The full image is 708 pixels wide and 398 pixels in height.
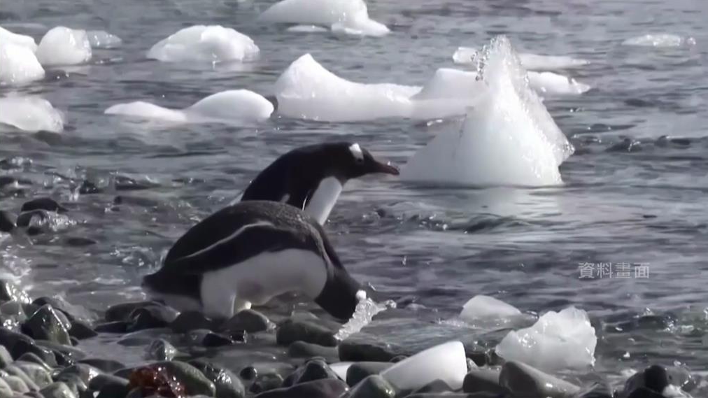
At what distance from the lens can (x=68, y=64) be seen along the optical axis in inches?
859

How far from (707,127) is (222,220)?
8083 millimetres

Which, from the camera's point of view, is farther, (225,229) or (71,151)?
(71,151)

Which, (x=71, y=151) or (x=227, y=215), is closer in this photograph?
(x=227, y=215)

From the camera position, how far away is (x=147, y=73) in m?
20.7

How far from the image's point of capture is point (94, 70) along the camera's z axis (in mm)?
21189

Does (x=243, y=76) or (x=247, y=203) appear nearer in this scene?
(x=247, y=203)

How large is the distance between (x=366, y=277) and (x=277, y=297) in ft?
2.63

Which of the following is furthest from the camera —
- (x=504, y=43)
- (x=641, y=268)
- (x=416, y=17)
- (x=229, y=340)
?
(x=416, y=17)

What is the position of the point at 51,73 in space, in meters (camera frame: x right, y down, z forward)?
(-2.23, -0.92, 20.63)

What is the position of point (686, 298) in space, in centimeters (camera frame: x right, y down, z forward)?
(105, 31, 882)

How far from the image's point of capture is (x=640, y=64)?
21.2 metres

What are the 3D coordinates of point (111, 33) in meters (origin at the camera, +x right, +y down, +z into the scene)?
(-2.17, -1.48, 25.05)

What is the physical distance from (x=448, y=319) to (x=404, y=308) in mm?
288

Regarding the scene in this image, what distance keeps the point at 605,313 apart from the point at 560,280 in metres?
0.91

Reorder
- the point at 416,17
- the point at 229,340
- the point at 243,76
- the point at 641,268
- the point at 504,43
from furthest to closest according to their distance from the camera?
the point at 416,17 > the point at 243,76 > the point at 504,43 > the point at 641,268 > the point at 229,340

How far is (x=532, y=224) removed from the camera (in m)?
11.1

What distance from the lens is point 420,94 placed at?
1786cm

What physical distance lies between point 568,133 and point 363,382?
9.09 m

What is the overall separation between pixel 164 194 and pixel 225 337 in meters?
4.73

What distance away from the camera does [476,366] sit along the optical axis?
23.9 feet

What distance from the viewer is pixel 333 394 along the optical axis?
6.57m

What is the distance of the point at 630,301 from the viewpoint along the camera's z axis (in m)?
8.79
